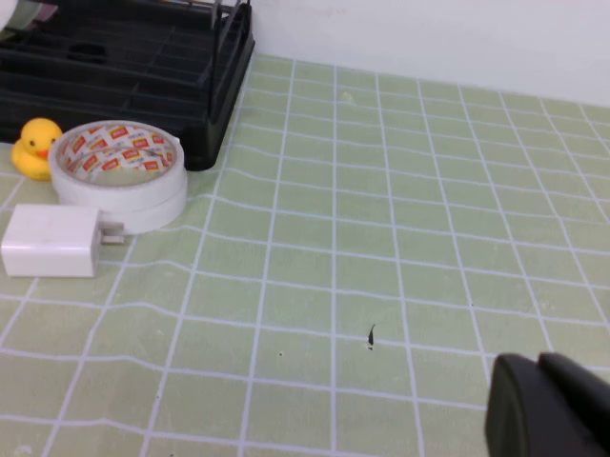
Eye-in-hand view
The z-distance from the camera to the surface at (x=371, y=52) is 28 inches.
The z-distance from the camera to the surface at (x=555, y=73) is 28 inches.
The z-distance from the camera to the surface at (x=96, y=415) is 13 inches.
The z-distance from the camera to the surface at (x=143, y=16) is 26 inches.
The z-distance from the camera to the surface at (x=204, y=107) is 20 inches.
